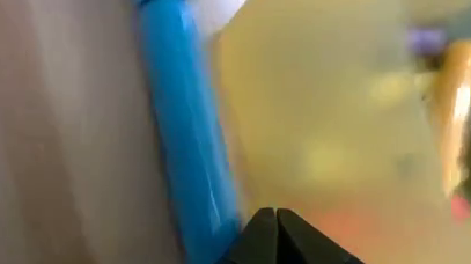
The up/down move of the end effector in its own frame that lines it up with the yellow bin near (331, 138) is 1in up.
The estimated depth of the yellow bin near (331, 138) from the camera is 4in.
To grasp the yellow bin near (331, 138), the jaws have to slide right.
